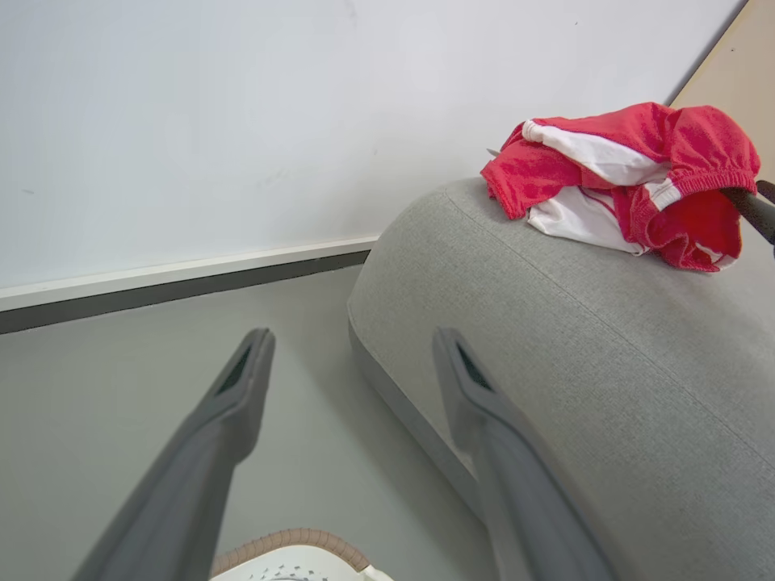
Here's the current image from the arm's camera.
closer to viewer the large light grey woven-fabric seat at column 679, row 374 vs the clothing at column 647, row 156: the large light grey woven-fabric seat
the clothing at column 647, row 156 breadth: 21.4 cm
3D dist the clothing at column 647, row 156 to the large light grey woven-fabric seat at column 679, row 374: 20.9 cm
